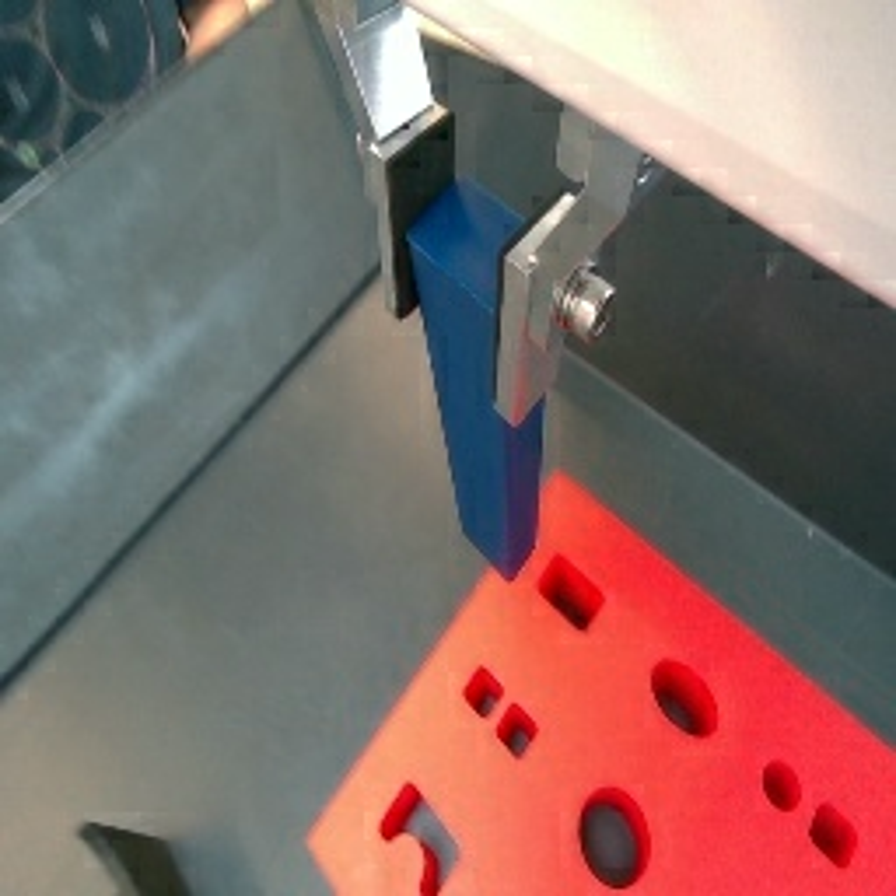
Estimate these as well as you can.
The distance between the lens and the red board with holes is 11.9 in.
